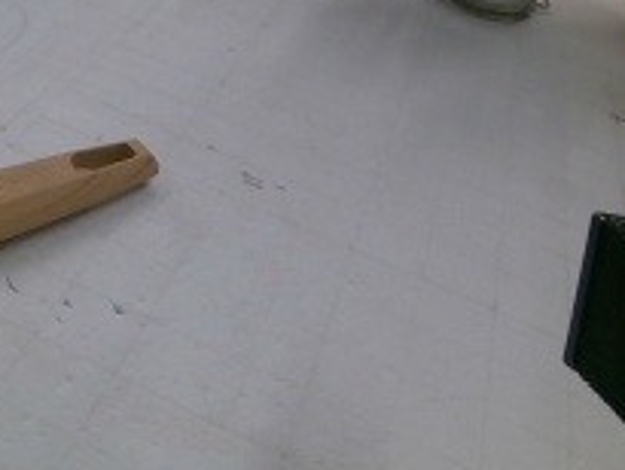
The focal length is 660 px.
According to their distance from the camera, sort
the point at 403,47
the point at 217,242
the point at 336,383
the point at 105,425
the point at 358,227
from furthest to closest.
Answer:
the point at 403,47
the point at 358,227
the point at 217,242
the point at 336,383
the point at 105,425

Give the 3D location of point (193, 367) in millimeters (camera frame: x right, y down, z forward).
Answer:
(-32, 36, 177)

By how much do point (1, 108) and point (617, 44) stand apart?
1.134ft

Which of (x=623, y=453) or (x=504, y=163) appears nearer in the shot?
(x=623, y=453)

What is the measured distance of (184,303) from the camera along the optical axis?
0.191 metres

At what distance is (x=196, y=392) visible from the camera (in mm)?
173

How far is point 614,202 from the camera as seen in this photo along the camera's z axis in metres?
0.293

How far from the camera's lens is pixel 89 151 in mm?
198

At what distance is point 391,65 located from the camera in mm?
320

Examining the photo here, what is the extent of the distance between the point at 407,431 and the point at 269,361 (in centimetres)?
4.0

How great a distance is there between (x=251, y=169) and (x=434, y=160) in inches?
3.12

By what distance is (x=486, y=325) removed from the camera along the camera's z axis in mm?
223

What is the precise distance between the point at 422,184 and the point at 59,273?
142mm

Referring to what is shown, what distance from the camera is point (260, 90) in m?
0.276

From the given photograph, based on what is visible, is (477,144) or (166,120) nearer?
(166,120)

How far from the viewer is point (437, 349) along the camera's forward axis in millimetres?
210

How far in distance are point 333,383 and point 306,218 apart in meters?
0.063

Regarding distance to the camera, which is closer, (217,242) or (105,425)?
(105,425)

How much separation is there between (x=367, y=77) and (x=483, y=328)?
134 millimetres

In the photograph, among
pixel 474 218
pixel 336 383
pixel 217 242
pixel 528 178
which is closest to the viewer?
pixel 336 383

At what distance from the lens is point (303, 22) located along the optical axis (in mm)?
326

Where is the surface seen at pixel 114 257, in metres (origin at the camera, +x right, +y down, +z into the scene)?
(-0.060, 0.007, 0.193)

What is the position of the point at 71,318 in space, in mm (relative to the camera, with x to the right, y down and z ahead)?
(-66, 23, 174)
